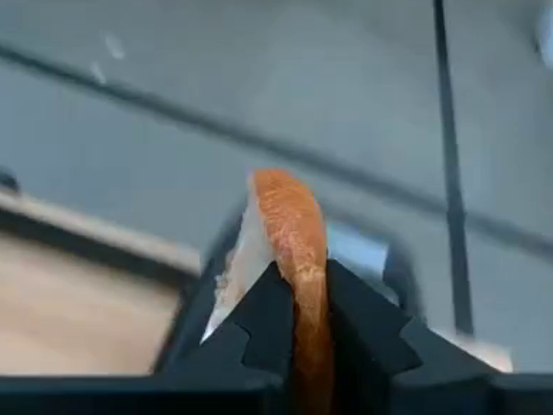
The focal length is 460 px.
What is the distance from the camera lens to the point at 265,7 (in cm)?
234.1

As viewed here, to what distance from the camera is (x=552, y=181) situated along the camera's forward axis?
2292mm

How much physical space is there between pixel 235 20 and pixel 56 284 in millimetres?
2037

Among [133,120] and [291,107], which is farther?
[291,107]

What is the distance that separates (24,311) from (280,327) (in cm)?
35.9

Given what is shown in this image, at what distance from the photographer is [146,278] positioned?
40.2 cm

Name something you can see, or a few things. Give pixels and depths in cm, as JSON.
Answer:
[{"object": "toast slice", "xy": [285, 244], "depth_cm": 9.8}]

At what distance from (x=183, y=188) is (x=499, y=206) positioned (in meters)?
1.390

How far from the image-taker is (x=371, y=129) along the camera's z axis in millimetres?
2046

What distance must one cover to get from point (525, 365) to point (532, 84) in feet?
6.445

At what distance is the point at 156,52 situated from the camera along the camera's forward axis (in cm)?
185.3

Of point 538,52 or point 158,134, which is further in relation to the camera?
point 538,52

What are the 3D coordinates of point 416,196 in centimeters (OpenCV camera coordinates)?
(56.4, -4.6, 187.7)

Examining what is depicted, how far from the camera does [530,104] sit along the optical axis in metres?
2.693

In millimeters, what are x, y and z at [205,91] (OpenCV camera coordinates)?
(-280, -456, 1813)

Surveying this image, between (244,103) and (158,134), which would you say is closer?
(158,134)

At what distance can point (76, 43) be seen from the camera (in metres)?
1.719

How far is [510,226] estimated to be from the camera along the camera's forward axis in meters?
1.979
